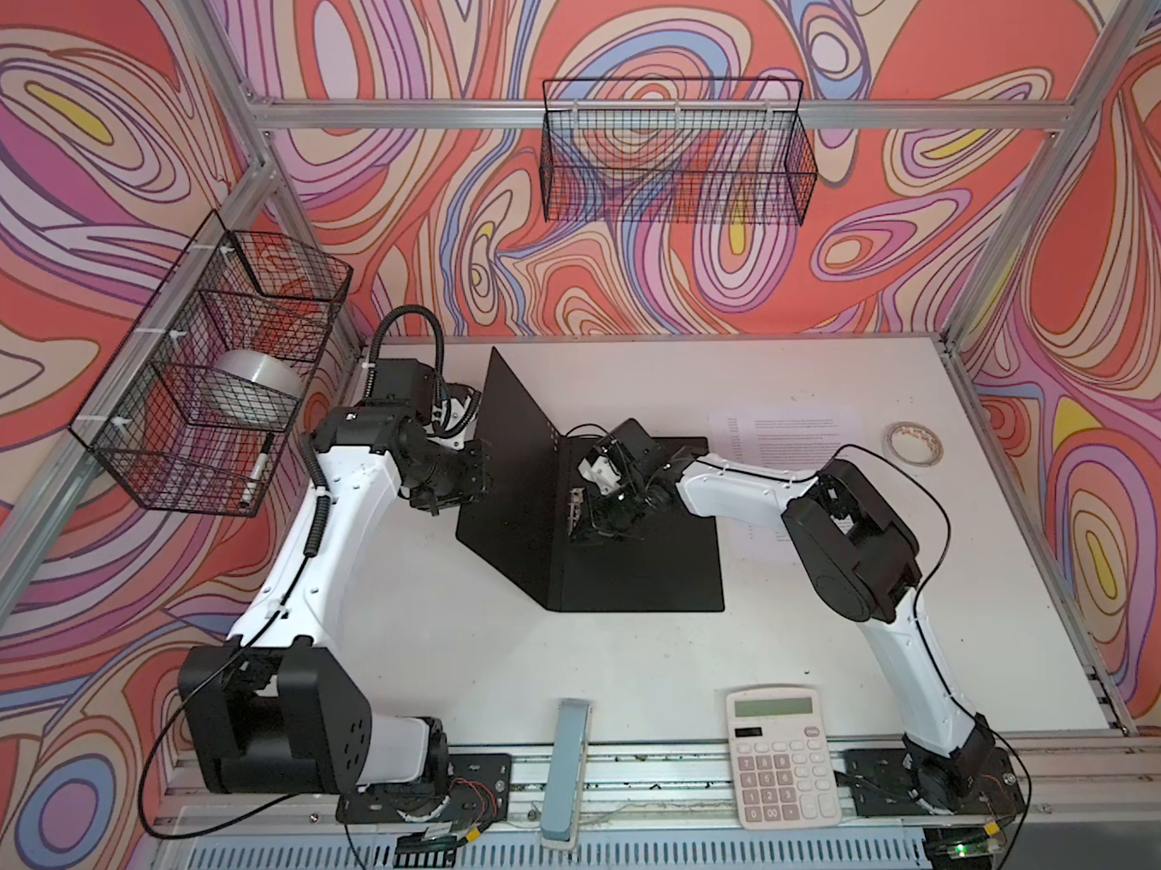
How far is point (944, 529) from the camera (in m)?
0.581
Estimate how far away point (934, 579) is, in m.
0.580
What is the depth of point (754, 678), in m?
0.828
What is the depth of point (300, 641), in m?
0.420
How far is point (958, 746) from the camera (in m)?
0.638
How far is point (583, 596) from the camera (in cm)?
90.4
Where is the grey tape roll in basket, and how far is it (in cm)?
(246, 382), 70.6 cm
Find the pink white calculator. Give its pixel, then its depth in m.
(785, 776), 0.738 m
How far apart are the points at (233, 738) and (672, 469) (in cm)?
49.1
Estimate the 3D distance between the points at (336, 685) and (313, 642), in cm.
3.2
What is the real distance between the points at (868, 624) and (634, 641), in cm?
37.6
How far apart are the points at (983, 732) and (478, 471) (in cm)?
60.9
